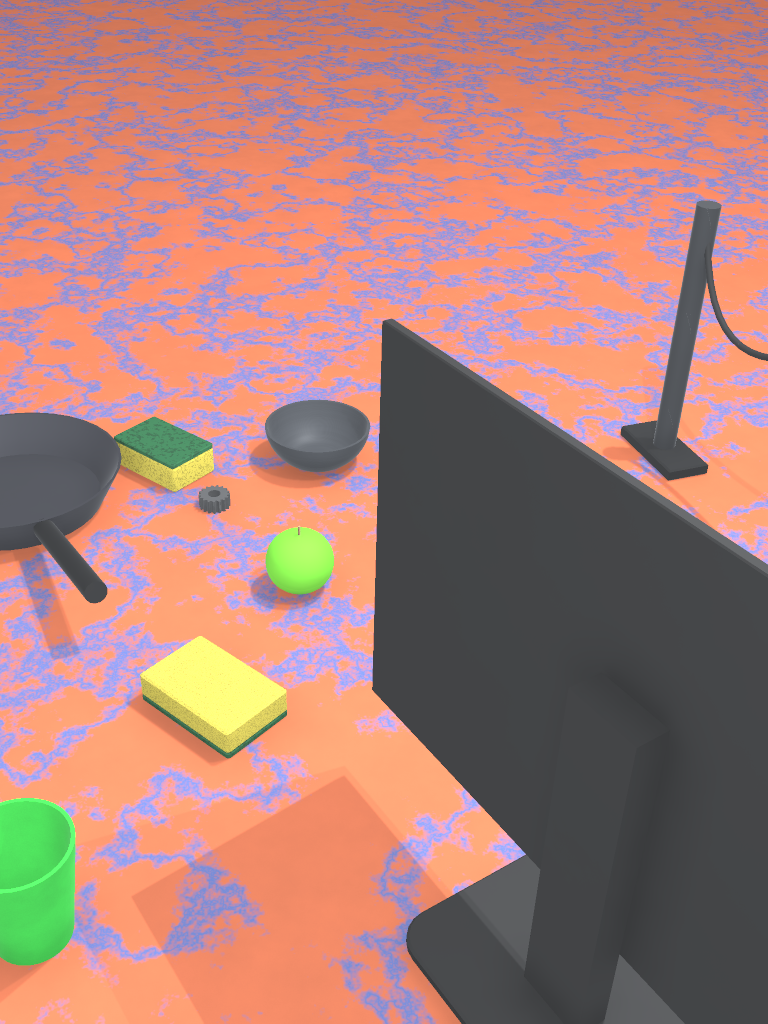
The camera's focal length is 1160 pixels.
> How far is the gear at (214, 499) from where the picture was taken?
1.28 m
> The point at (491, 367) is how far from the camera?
1.60 m
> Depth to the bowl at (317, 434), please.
1.42 m
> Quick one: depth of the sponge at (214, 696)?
1.00 m
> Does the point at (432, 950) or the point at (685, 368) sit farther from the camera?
the point at (685, 368)
